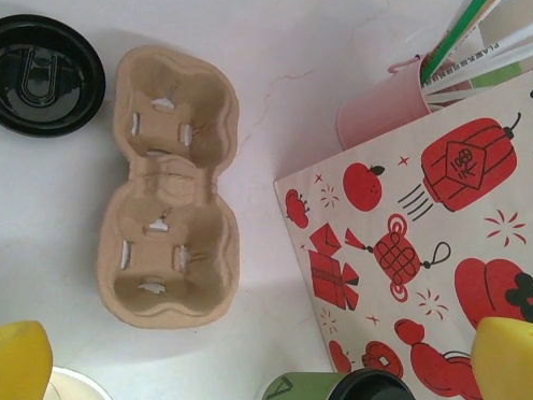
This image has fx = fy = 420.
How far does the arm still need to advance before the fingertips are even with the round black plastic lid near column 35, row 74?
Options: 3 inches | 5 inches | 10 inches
10 inches
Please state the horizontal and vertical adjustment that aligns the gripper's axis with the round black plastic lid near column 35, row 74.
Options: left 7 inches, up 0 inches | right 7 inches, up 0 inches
left 7 inches, up 0 inches
